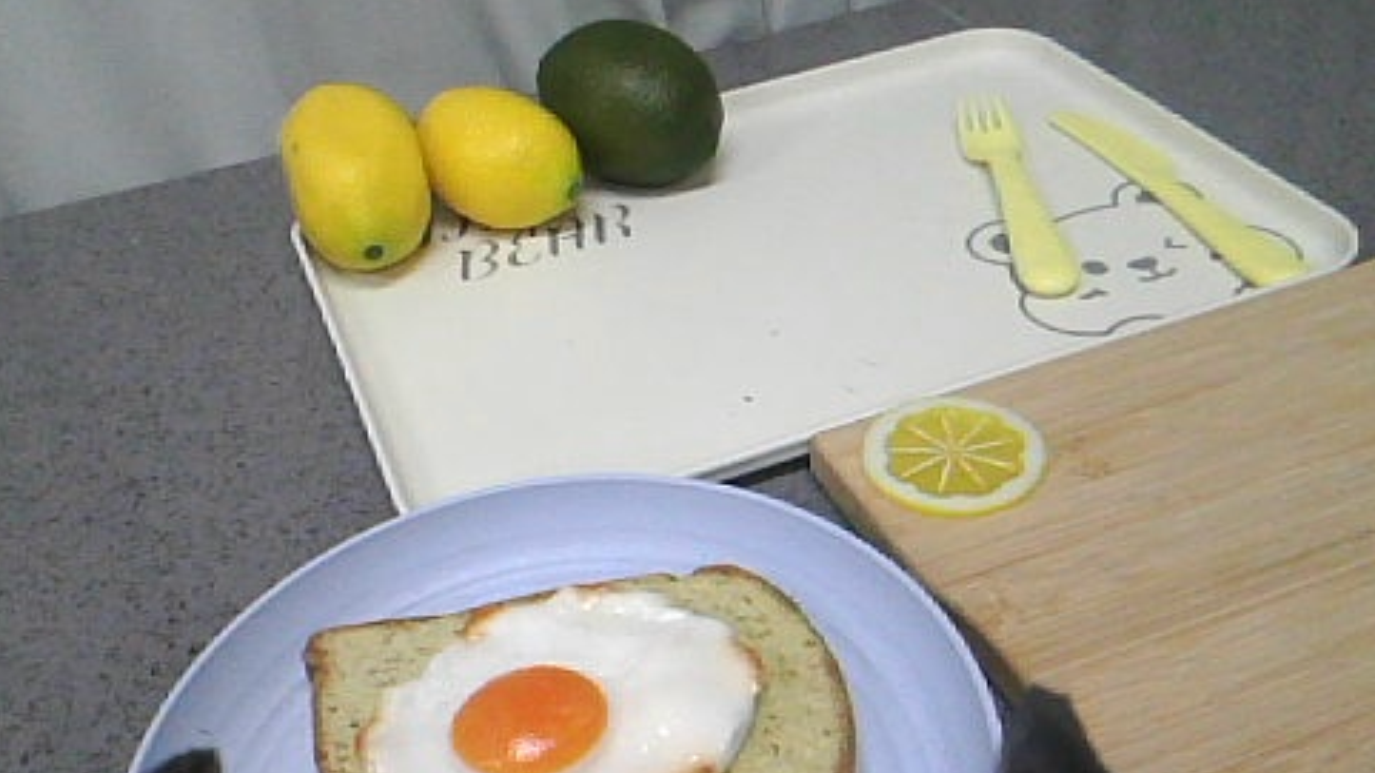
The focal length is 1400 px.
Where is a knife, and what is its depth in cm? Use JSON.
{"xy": [1253, 255], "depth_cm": 53.7}
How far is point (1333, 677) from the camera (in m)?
0.370
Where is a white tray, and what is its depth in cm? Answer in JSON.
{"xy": [688, 329], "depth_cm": 55.0}
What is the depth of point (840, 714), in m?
0.370
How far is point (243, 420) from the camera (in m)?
0.539
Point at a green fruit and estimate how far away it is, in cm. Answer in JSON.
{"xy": [626, 84], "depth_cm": 59.8}
